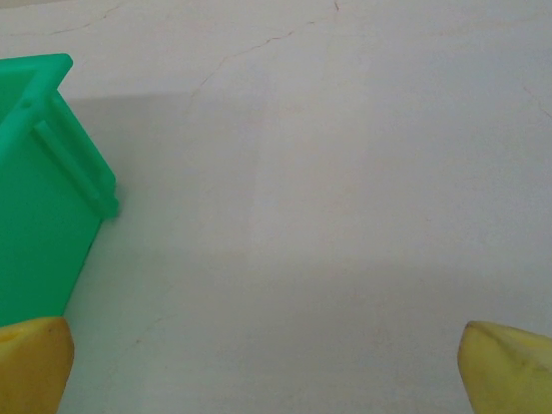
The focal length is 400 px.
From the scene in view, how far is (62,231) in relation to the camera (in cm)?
17.2

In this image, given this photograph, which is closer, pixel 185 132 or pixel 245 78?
pixel 185 132

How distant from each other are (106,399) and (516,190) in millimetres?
203

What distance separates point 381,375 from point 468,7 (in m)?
0.272

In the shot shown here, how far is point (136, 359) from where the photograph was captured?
0.163 metres

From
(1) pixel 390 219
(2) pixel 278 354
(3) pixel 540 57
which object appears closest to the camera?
(2) pixel 278 354

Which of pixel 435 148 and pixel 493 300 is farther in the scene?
pixel 435 148

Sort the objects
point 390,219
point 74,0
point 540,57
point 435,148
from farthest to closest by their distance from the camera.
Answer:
point 74,0
point 540,57
point 435,148
point 390,219

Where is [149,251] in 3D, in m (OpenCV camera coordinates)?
(-0.063, 0.022, 0.195)

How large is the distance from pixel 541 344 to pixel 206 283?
0.431ft

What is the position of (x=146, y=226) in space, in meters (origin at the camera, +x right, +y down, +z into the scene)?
(-0.068, 0.010, 0.205)

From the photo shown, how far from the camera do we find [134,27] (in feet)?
1.121

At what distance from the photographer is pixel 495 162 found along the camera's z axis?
7.90 inches

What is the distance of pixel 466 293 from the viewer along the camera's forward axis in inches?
6.42

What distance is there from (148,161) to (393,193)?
0.142m

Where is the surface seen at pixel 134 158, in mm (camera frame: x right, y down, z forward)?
(-87, -30, 238)

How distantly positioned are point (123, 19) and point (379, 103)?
0.851 ft

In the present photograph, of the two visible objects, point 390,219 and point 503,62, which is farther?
point 503,62

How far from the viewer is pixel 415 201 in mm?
193

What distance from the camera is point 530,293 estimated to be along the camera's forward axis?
0.525ft

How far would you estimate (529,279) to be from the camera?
0.536 feet

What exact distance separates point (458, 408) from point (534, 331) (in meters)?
0.043

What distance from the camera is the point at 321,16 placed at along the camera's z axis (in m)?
0.308
